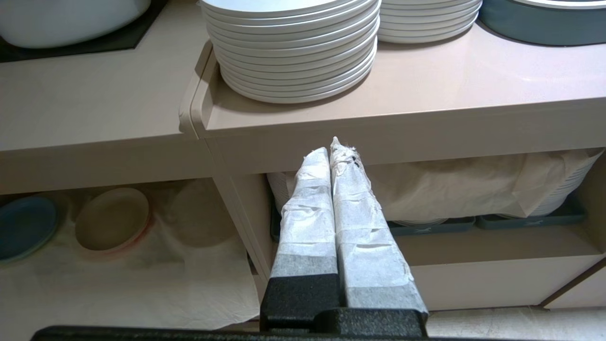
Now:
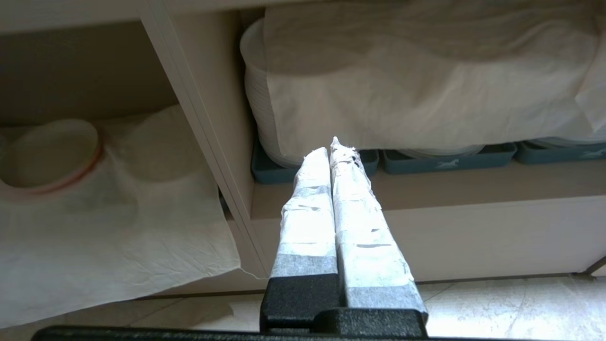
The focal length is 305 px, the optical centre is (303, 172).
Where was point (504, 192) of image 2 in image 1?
[465, 253]
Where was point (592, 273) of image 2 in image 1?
[545, 306]
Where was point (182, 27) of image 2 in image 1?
[237, 176]
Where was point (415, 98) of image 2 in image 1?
[395, 194]
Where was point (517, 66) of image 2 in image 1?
[468, 174]
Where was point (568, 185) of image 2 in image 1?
[515, 247]
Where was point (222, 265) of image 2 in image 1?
[246, 313]
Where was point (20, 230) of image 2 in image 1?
[94, 282]
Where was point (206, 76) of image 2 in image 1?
[247, 193]
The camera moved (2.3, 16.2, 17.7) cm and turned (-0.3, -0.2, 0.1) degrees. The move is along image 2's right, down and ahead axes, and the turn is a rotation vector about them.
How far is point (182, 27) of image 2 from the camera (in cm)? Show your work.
Same point in image 1: (237, 176)
Lens distortion: small
Without the rotation = (237, 176) rotated by (0.3, 0.2, -0.1) degrees = (238, 175)
Parallax in y = 175 - 27 = 148 px
Pixels from centre = 175 - 172 = 3 px
Depth = (focal length * move down - pixels from centre * move ahead) / parallax = (305 * 16.2 - 3 * 17.7) / 148 = (4941 - 53.1) / 148 = 4887.9 / 148 = 33.0 cm
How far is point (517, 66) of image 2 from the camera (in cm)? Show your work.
Same point in image 1: (468, 174)
Lens distortion: small
Without the rotation = (468, 174) rotated by (0.3, 0.2, -0.1) degrees = (469, 172)
Parallax in y = 172 - 66 = 106 px
Pixels from centre = 172 - 172 = 0 px
Depth = (focal length * move down - pixels from centre * move ahead) / parallax = (305 * 16.2 - 0 * 17.7) / 106 = (4941 - 0) / 106 = 4941 / 106 = 46.6 cm
